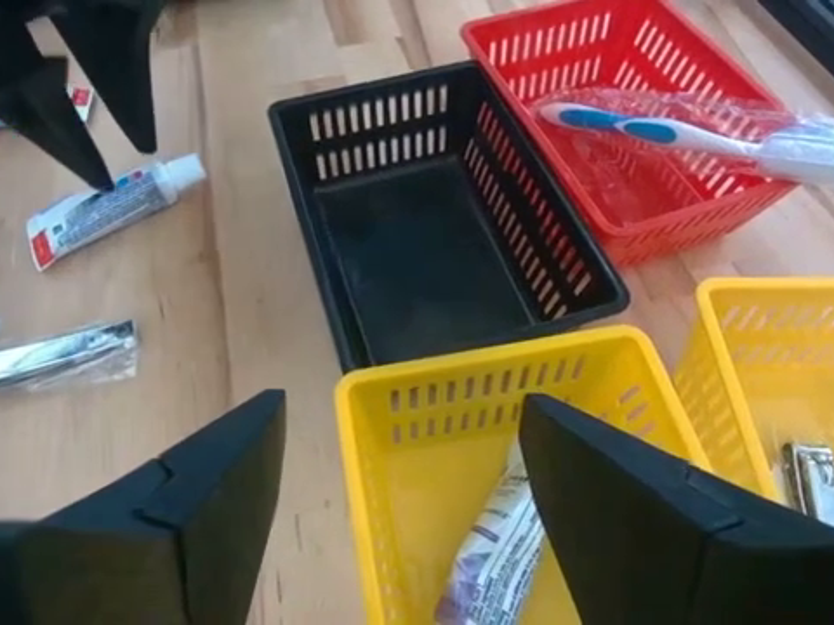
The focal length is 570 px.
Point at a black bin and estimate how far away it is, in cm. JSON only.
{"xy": [417, 226], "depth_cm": 29.7}
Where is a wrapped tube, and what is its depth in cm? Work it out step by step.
Location: (496, 539)
Endpoints: (471, 531), (538, 554)
Span in pixels = sqrt((538 - 471)^2 + (554 - 531)^2) = 71 px
True span ≈ 2.4 cm
Distance from the camera = focal length * true span / span in pixels = 570 * 2.4 / 71 = 19.3 cm
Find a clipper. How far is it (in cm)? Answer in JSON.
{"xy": [810, 478], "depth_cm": 21.6}
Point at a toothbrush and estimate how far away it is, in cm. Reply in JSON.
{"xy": [681, 134], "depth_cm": 26.5}
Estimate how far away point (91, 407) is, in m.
0.257
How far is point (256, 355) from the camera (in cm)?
26.7
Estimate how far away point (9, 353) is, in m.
0.260
